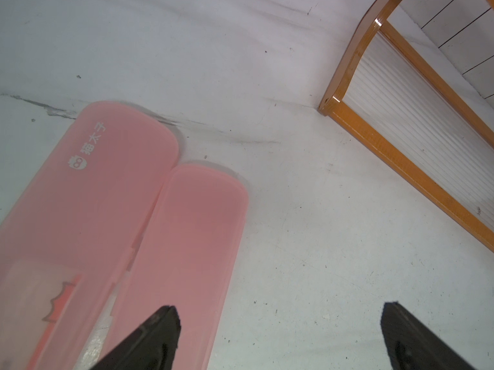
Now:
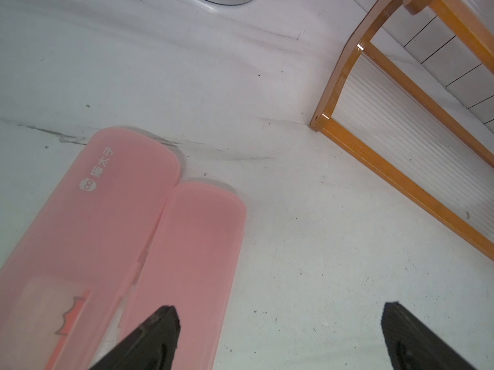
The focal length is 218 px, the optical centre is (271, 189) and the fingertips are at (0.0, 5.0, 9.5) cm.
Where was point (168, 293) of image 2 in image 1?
[165, 282]
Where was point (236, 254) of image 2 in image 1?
[237, 243]
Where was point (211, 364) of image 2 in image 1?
[208, 355]
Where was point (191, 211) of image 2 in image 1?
[189, 196]
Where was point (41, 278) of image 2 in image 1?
[27, 262]
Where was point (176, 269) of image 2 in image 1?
[173, 257]
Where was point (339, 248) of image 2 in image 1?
[344, 240]
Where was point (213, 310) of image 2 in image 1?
[212, 301]
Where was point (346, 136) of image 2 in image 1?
[356, 122]
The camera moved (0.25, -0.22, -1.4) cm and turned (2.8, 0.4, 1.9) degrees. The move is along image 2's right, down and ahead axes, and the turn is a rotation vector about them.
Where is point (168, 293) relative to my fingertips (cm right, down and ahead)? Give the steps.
Same point in image 1: (165, 282)
Lens distortion: small
Without the rotation = (165, 282) rotated by (-2.8, -0.4, -1.9) degrees = (164, 299)
Shift in y = 299 - 293 = 6 px, too small to triangulate
Depth ≈ 18.2 cm
Right of the camera ≈ -8.7 cm
Down from the camera ≈ 8.1 cm
From the fingertips = (right, down, depth) - fingertips = (-8.7, 8.1, 18.2) - (0.0, 5.0, 9.5) = (-8.7, 3.1, 8.7) cm
Would closing now pinch that exact spot? no
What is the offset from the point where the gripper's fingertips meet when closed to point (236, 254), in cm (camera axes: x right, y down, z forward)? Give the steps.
Same point in image 1: (237, 243)
Lens distortion: small
Without the rotation = (237, 243) rotated by (-2.8, -0.4, -1.9) degrees = (237, 256)
Shift in y = 256 - 254 = 2 px, too small to triangulate
Depth ≈ 20.7 cm
Right of the camera ≈ -3.4 cm
Down from the camera ≈ 5.7 cm
From the fingertips = (right, down, depth) - fingertips = (-3.4, 5.7, 20.7) - (0.0, 5.0, 9.5) = (-3.4, 0.7, 11.2) cm
Would closing now pinch that exact spot? no
